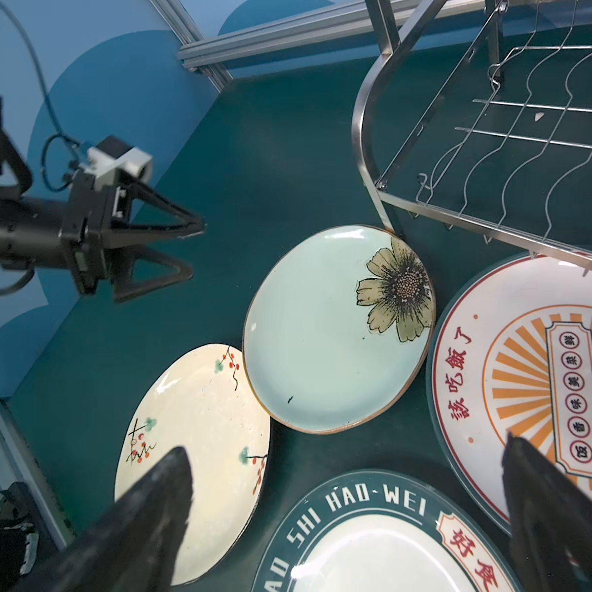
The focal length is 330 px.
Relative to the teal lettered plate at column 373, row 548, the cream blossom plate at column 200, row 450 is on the left in the image.
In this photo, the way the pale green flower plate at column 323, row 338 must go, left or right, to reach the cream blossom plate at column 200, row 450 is left.
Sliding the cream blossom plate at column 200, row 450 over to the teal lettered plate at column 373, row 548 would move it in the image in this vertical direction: down.
